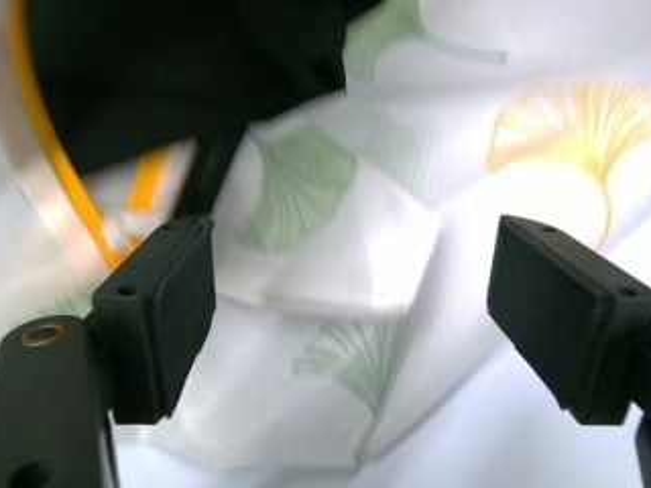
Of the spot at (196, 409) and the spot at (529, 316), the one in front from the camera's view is the spot at (529, 316).
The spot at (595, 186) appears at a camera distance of 146 mm.
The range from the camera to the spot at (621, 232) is 143 mm.
